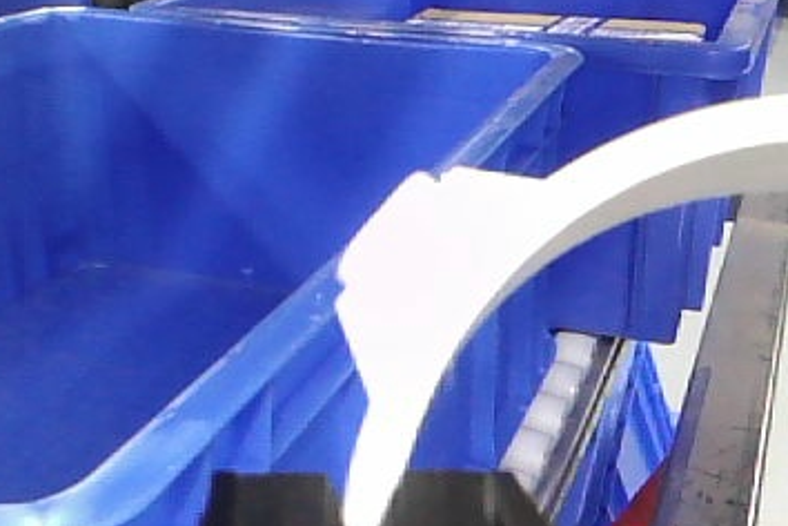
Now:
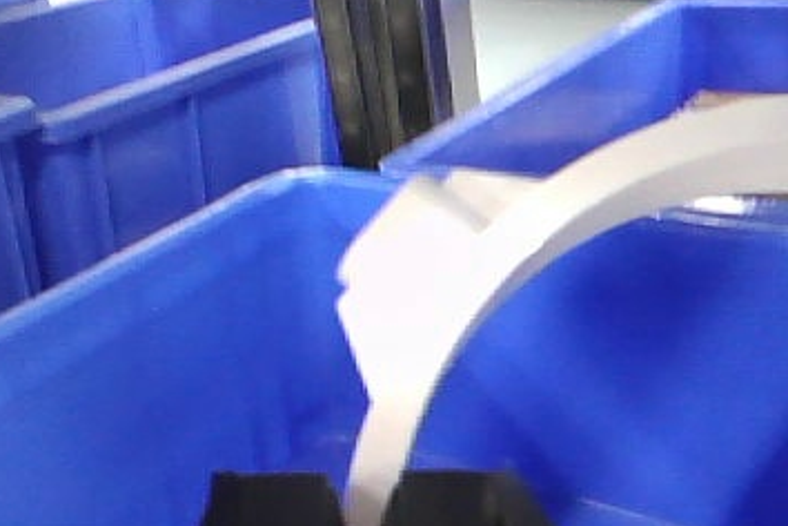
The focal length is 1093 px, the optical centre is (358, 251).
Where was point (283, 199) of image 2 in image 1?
[38, 29]
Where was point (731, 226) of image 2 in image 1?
[412, 38]
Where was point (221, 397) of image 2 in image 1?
out of view
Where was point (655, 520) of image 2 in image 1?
hidden
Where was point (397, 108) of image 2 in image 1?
hidden
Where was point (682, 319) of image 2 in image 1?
[383, 121]
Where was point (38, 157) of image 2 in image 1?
out of view
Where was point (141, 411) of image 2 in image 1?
out of view
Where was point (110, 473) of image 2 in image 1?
out of view
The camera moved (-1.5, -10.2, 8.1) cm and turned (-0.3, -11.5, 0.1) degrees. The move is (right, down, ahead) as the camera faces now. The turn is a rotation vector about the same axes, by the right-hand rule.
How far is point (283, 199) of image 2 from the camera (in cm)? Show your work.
Match in image 1: (38, 29)
Lens distortion: small
Corrected for the turn = (38, 29) rotated by (0.3, 11.5, -0.1) degrees = (265, 32)
Shift in y = 32 − 199 = -167 px
Pixels from centre = 32 − 251 = -219 px
Depth = (focal length × move down − pixels from centre × move ahead) / shift = (1093 × (-10.2) − (-219) × 8.1) / (-167) = (-11148.6 − (-1773.9)) / (-167) = -9374.7 / (-167) = 56.1 cm
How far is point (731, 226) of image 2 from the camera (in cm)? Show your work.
Match in image 1: (412, 38)
Lens distortion: small
Corrected for the turn = (412, 38) rotated by (0.3, 11.5, -0.1) degrees = (637, 25)
Shift in y = 25 − 226 = -201 px
Pixels from centre = 25 − 251 = -226 px
Depth = (focal length × move down − pixels from centre × move ahead) / shift = (1093 × (-10.2) − (-226) × 8.1) / (-201) = (-11148.6 − (-1830.6)) / (-201) = -9318 / (-201) = 46.4 cm
